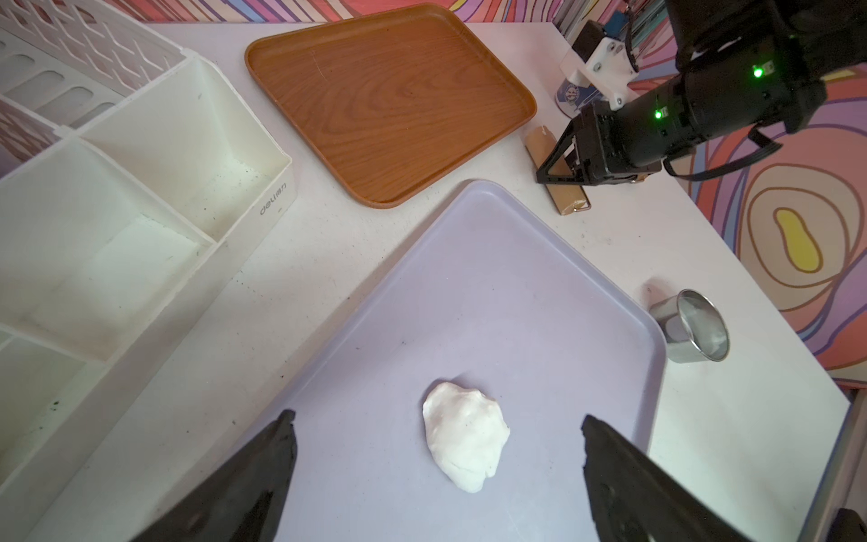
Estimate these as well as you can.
Sideways distance, fingertips to the wooden roller @ x=564, y=200 (centimetres)? Digits only. Count right as positive.
15
Would the hand remain short of the wooden roller @ x=564, y=200 following a 14 cm forward move along its axis? Reply YES or NO.
YES
